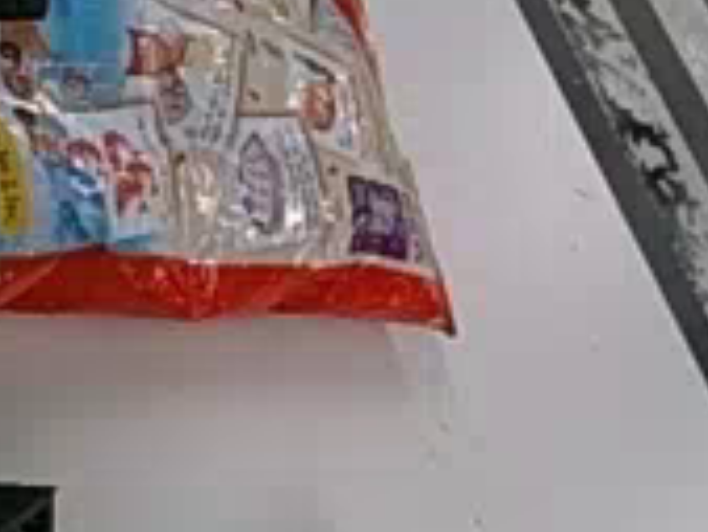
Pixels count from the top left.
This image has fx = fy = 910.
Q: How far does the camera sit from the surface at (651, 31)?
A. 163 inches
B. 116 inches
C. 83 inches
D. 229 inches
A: B. 116 inches
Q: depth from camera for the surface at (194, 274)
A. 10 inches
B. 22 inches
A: A. 10 inches
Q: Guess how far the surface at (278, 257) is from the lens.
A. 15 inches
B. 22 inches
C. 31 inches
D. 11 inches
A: D. 11 inches
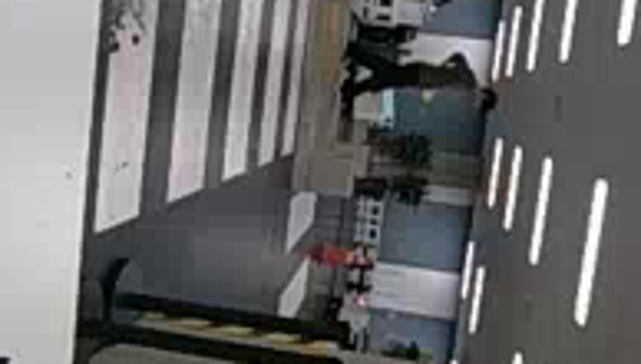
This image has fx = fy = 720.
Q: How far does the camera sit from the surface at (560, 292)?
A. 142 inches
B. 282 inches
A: B. 282 inches
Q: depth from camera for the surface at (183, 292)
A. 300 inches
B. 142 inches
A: B. 142 inches
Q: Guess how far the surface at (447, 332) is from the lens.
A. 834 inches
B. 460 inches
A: B. 460 inches
